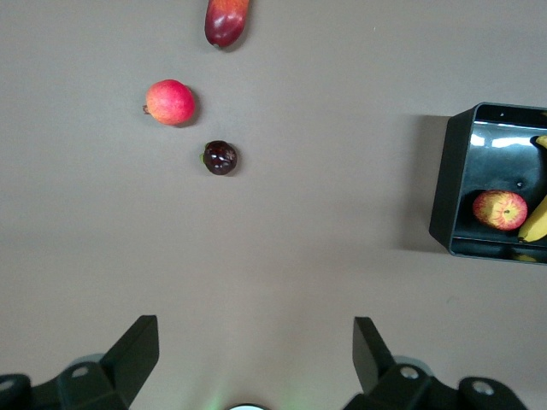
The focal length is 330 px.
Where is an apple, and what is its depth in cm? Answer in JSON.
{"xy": [498, 208], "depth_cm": 54.9}
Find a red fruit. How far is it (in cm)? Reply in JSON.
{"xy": [169, 100], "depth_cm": 54.4}
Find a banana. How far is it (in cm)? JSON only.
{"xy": [532, 230], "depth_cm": 58.2}
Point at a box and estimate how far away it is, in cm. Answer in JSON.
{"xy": [491, 153], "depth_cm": 59.9}
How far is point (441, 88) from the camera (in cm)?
58.4
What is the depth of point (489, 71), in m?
0.58
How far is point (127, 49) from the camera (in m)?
0.59
